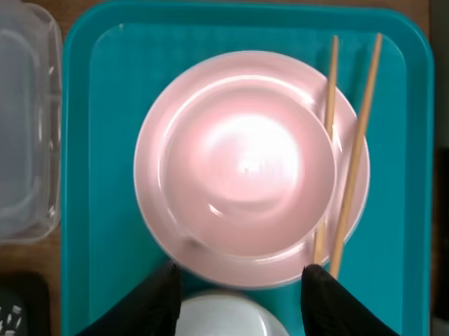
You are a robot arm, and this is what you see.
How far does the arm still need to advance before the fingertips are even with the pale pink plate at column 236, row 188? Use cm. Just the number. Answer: 15.8
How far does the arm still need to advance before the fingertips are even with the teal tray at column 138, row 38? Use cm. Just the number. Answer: 21.2
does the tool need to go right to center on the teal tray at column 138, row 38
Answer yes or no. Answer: no
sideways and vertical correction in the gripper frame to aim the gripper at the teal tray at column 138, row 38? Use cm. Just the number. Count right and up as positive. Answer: [-8.6, 5.1]
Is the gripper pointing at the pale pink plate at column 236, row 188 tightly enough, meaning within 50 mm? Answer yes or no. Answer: no
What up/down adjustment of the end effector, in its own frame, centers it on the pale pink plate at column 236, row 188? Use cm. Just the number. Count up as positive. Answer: -6.2
